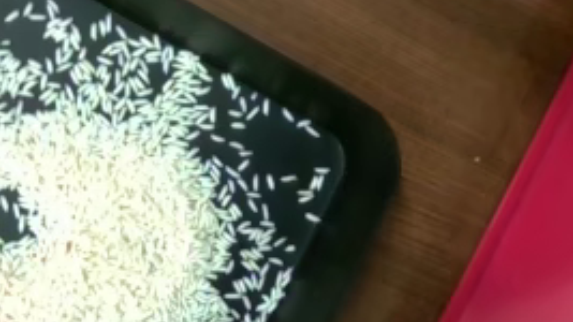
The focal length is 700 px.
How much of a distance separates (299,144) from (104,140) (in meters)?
0.079

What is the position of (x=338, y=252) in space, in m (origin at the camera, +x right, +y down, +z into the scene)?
(0.022, 0.039, 0.297)

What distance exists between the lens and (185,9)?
0.872 ft

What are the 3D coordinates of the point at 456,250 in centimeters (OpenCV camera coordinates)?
(7.8, 4.1, 31.4)

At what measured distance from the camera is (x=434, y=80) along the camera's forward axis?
31.1 cm

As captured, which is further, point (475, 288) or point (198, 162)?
point (475, 288)

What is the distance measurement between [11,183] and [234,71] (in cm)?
9.8

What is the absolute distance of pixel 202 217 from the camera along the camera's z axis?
0.946 ft

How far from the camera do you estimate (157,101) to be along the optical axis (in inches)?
11.19

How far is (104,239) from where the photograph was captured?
281 millimetres

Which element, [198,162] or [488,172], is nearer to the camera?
[198,162]

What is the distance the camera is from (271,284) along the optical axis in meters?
0.295

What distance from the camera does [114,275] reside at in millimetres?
282

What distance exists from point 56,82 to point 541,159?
0.214 metres

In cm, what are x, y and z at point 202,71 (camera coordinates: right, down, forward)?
(-3.4, -3.6, 28.7)

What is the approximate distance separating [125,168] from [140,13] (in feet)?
0.199

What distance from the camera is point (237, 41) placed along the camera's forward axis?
0.271m

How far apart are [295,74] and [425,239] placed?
0.318 ft

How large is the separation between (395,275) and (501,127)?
83 millimetres

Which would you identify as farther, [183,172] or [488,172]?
[488,172]

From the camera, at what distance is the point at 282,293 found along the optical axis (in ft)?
0.971
